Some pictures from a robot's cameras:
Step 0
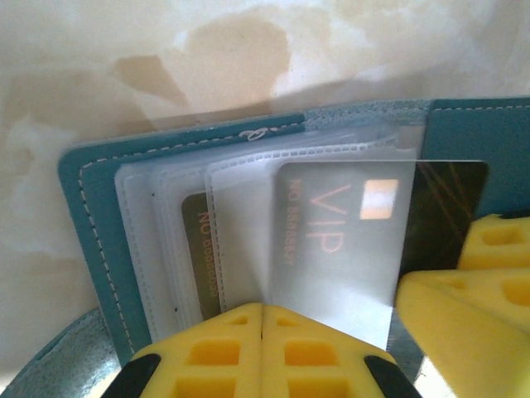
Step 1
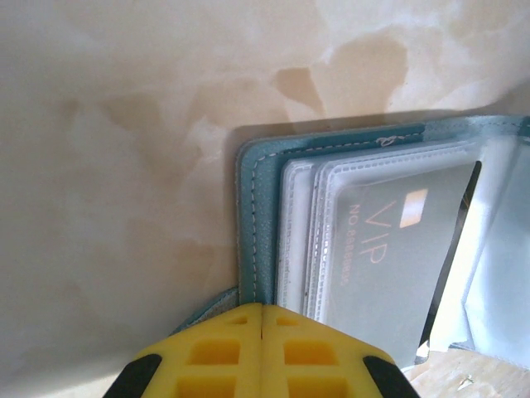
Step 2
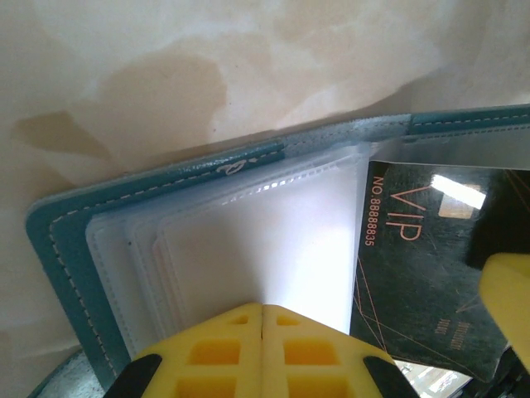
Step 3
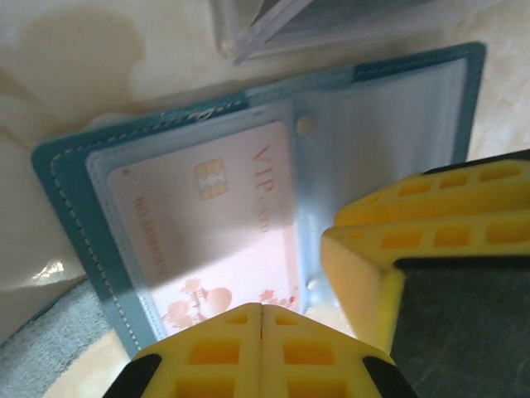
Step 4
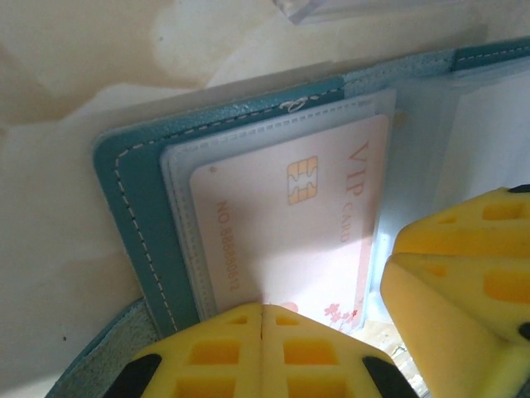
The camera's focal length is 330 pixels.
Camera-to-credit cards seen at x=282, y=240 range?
That's 8.4 cm.
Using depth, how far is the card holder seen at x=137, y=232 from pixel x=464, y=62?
Estimated: 10.3 cm.
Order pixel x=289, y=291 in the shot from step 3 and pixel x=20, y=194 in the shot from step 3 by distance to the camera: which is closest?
Pretty sure it's pixel x=20, y=194 in the shot from step 3.
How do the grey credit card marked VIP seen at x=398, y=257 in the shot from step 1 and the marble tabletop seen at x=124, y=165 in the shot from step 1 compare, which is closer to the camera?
The marble tabletop, it seems.
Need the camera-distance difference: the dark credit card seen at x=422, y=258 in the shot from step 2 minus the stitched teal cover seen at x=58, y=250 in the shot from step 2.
By about 3.7 cm.
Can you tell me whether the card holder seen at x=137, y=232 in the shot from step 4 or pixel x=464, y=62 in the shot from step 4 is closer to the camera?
The card holder seen at x=137, y=232 in the shot from step 4, I think.
